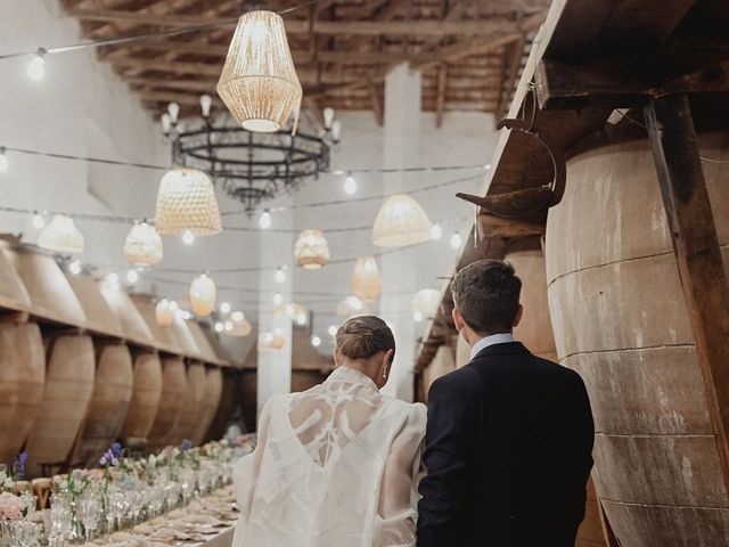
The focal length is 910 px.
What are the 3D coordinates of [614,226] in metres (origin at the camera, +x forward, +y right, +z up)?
(2.54, 0.69, 0.13)

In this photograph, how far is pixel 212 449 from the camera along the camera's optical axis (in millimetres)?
8578

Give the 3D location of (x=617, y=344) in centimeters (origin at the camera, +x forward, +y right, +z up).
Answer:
(248, 69, -19)

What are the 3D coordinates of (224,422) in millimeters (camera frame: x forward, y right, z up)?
(17203, -2627, -2799)

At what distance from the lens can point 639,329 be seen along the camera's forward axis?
2416 mm

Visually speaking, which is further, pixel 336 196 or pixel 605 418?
pixel 336 196

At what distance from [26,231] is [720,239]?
31.5 feet

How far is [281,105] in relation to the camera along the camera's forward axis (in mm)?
4531

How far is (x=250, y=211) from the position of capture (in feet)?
45.1

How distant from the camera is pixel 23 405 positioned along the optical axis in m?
7.79

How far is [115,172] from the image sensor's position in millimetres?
14992

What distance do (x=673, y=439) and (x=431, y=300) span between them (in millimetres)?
9573

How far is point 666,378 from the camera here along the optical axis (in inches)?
92.7

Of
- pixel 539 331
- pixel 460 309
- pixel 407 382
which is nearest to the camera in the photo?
pixel 460 309

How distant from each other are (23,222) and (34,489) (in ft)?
16.7

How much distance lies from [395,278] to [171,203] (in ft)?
23.5

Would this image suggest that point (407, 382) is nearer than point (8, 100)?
No

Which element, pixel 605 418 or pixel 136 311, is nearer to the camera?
pixel 605 418

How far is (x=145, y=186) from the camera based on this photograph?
1656 centimetres

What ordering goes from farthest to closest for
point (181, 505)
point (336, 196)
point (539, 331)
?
point (336, 196)
point (181, 505)
point (539, 331)

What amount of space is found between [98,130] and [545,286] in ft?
37.9

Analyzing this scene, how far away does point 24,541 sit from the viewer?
3.46m

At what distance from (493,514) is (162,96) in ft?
50.2
